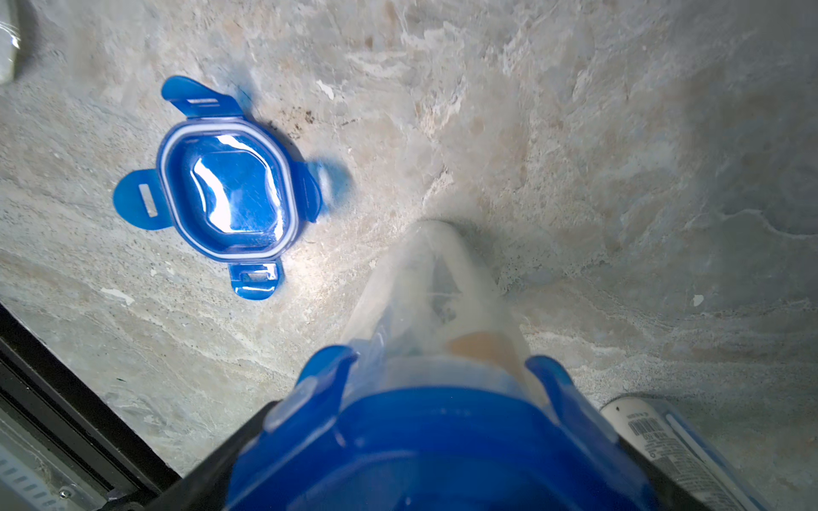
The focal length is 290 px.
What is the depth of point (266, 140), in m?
0.168
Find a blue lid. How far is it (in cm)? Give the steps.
Position in the image: (228, 187)
Edges: (185, 239), (259, 126)
Size in pixels = sqrt((259 - 185)**2 + (239 - 126)**2) = 135 px
Real size ~ 8.5 cm
Depth = focal length * real size / size in pixels = 290 * 8.5 / 135 = 18.3 cm
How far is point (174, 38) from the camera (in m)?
0.160
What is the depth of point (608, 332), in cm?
21.4
